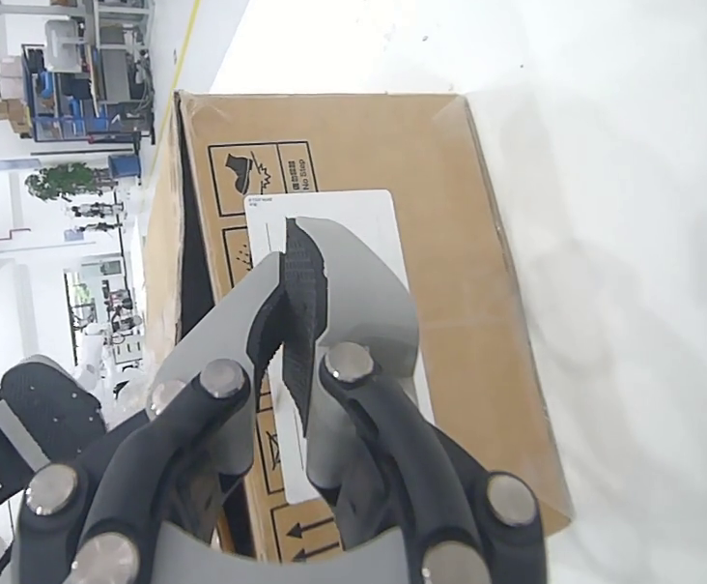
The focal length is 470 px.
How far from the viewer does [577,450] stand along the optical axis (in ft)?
0.797

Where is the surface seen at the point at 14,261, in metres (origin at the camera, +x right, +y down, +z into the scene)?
(-5.038, -0.421, 6.260)

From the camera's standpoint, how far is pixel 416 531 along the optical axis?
6.3cm

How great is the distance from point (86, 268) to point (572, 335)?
7538mm

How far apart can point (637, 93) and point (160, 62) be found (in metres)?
4.849

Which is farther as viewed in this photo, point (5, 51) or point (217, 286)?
point (5, 51)

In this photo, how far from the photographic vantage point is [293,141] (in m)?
0.207

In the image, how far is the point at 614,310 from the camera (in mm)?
210

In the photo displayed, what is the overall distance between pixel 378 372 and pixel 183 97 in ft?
0.514

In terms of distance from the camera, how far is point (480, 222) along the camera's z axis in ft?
0.826

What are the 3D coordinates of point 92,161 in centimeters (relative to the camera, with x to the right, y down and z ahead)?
(-344.2, -168.7, 559.4)

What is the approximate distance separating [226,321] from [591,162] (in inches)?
6.97

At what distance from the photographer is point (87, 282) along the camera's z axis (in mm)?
6527

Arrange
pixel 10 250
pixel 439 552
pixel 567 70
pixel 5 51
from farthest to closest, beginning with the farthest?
pixel 10 250
pixel 5 51
pixel 567 70
pixel 439 552

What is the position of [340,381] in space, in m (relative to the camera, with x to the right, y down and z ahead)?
(-0.003, 0.015, 0.082)

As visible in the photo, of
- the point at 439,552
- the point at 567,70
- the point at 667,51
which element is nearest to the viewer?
the point at 439,552

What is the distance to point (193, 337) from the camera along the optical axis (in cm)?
9.4

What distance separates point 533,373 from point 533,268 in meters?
0.055

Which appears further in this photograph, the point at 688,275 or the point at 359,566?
the point at 688,275

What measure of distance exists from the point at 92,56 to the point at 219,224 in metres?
5.541

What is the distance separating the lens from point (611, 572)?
236 millimetres

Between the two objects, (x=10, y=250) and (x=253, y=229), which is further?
(x=10, y=250)

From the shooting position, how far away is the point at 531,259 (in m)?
0.243
